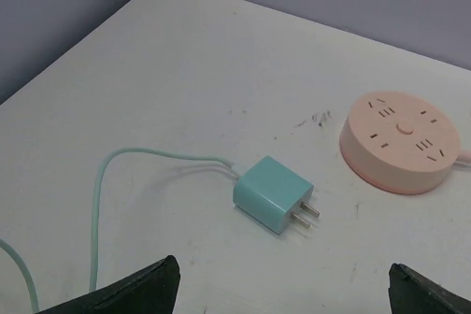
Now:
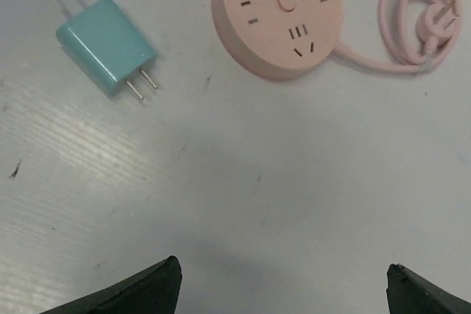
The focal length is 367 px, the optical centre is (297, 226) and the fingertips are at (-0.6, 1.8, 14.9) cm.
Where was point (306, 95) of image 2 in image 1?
[447, 200]
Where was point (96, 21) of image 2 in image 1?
[261, 172]
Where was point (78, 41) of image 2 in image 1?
[249, 189]
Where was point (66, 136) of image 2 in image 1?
[244, 276]
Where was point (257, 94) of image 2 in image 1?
[405, 209]
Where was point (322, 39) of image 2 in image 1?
[447, 146]
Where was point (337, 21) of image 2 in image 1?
[452, 131]
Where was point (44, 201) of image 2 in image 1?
out of view
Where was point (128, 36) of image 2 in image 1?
[288, 177]
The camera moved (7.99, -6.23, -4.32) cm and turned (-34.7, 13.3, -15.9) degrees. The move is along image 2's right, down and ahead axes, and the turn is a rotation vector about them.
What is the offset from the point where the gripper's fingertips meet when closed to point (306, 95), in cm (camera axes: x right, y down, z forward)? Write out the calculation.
In image 1: (447, 200)
Lens distortion: small
With the camera's turn undone = (447, 200) rotated by (34.7, -13.3, 15.9) degrees = (411, -10)
Parallax in x = 411 − 306 = 105 px
Pixels from centre = 411 − 297 = 114 px
Depth = (focal length × move right − pixels from centre × move ahead) ÷ parallax = (367 × 7.99 − 114 × (-4.32)) ÷ 105 = (2932.33 − (-492.48)) ÷ 105 = 3424.81 ÷ 105 = 32.6 cm
Right of the camera = (x − centre x) × depth ÷ focal length = (306 − 297) × 32.6 ÷ 367 = 0.8 cm
Down from the camera = (y − centre y) × depth ÷ focal length = (95 − 226) × 32.6 ÷ 367 = -11.6 cm
From the fingertips = (right, down, depth) − fingertips = (0.8, -11.6, 32.6) − (-0.6, 1.8, 14.9) = (1.4, -13.4, 17.7) cm
Between the fingers? no
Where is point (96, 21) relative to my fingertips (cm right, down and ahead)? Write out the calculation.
In image 1: (261, 172)
Lens distortion: small
With the camera's turn undone = (261, 172) rotated by (34.7, -13.3, 15.9) degrees = (203, -157)
Parallax in y = -157 − 21 = -178 px
Pixels from centre = -157 − 226 = -383 px
Depth = (focal length × move down − pixels from centre × move ahead) ÷ parallax = (367 × (-6.23) − (-383) × (-4.32)) ÷ (-178) = (-2286.41 − 1654.56) ÷ (-178) = -3940.97 ÷ (-178) = 22.1 cm
Right of the camera ≈ -12.3 cm
Down from the camera ≈ -12.6 cm
From the fingertips = (right, down, depth) − fingertips = (-12.3, -12.6, 22.1) − (-0.6, 1.8, 14.9) = (-11.7, -14.4, 7.2) cm
Between the fingers? no
